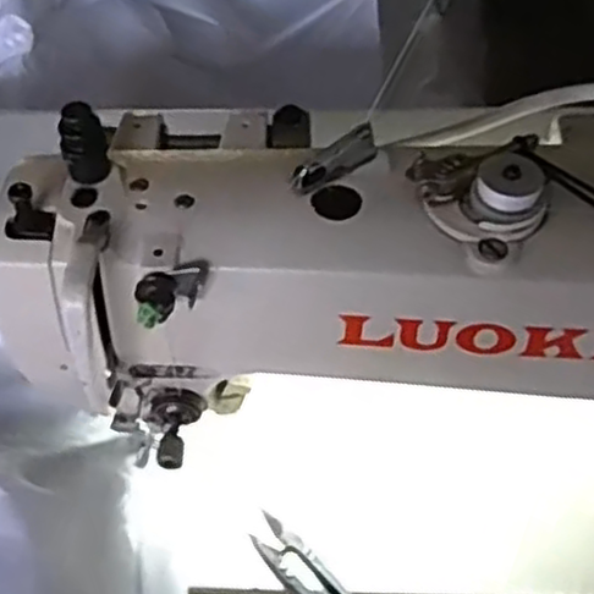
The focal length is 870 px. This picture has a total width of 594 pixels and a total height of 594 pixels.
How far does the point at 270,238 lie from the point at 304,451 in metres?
0.21

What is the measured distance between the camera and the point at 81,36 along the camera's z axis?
1039 millimetres

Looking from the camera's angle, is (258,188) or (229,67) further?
(229,67)

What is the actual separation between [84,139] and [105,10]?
770mm

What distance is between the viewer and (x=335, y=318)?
1.201 ft

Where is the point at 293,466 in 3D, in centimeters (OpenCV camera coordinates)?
(-0.2, 10.1, 53.3)

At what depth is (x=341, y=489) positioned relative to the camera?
0.53m

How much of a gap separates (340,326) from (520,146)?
108 millimetres

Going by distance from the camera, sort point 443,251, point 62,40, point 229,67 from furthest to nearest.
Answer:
point 229,67
point 62,40
point 443,251

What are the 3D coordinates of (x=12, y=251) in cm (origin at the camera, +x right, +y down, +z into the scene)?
(-12.1, -2.0, 36.4)

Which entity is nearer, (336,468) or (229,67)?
(336,468)

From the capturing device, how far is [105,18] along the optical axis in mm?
1055

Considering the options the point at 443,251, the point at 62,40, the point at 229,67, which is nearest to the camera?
the point at 443,251

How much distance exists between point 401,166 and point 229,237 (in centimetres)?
8.2

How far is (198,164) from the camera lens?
378mm

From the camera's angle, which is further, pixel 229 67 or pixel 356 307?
pixel 229 67

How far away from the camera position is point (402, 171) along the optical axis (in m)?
0.38

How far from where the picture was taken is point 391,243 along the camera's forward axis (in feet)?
1.17

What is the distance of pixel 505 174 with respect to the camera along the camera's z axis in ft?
1.15

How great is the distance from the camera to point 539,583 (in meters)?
0.49

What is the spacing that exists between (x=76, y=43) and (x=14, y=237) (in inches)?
29.51

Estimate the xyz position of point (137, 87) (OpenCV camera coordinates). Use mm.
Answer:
(-209, -275, 1115)

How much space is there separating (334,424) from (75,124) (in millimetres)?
270
